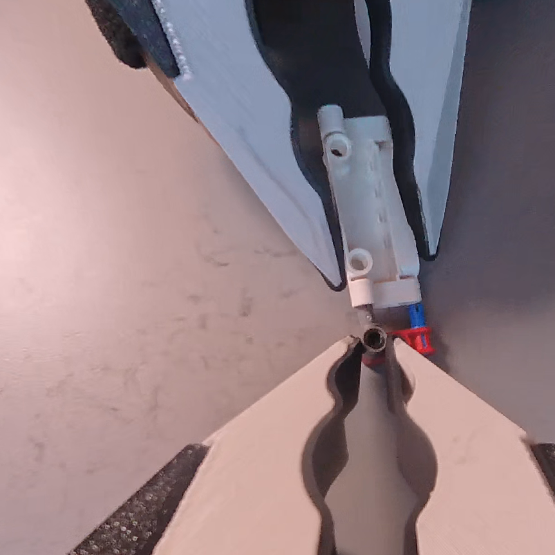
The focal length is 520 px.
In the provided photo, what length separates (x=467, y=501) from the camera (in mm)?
74

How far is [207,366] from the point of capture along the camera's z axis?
0.539 ft

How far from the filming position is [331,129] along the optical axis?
0.173m

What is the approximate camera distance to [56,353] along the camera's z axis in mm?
173

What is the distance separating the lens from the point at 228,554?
70 mm

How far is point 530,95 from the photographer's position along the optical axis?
199 mm

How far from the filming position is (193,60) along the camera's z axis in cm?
14.0
